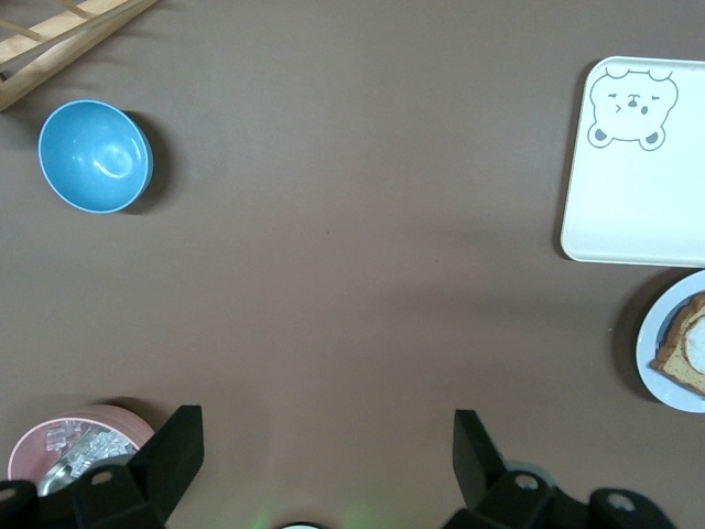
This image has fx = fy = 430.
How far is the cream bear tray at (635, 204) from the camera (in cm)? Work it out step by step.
True size ≈ 26.9 cm
Edge pixels: (632, 262), (643, 59)
Size in pixels = √((643 - 632)² + (262 - 59)²) = 203 px
Depth = focal length × true size / size in pixels = 430 × 26.9 / 203 = 57.0 cm
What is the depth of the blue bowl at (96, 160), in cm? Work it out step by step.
True size ≈ 13.4 cm
Edge pixels: (57, 193), (130, 119)
Size in pixels = √((130 - 57)² + (193 - 119)²) = 104 px
Depth = focal length × true size / size in pixels = 430 × 13.4 / 104 = 55.4 cm
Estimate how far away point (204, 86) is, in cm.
55.0
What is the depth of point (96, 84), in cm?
54.9
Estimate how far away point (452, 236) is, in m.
0.595
